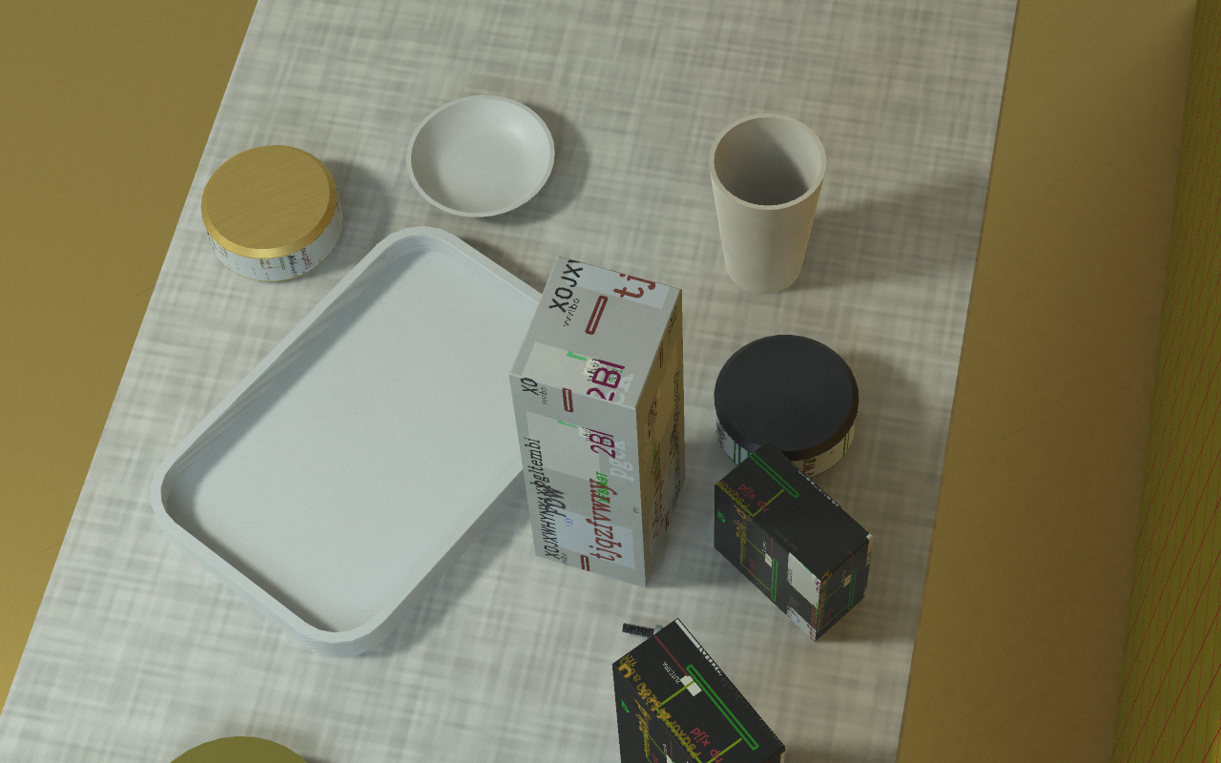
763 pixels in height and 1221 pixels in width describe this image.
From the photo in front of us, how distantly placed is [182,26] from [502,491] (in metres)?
1.267

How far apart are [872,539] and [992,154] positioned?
332 mm

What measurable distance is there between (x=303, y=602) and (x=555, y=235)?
28.9cm

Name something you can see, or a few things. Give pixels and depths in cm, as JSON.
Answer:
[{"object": "cup", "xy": [766, 176], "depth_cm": 142.5}]

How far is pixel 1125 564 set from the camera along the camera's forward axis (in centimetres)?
213.6

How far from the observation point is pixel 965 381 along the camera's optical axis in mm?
2236

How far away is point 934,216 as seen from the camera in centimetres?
147.2

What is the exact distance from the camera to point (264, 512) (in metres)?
1.382

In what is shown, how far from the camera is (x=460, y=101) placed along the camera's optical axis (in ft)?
4.941

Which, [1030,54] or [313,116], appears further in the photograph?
[1030,54]

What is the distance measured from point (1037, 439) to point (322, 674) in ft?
3.424

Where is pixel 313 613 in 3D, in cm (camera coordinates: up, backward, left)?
(-13.4, -134.9, 17.1)

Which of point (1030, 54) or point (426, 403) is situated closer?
point (426, 403)

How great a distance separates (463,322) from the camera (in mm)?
1442

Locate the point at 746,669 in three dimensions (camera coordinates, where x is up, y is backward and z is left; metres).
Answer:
(-0.163, -1.325, -0.077)

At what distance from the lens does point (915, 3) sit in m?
1.556

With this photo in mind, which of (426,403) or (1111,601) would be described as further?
(1111,601)

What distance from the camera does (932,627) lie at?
83.15 inches
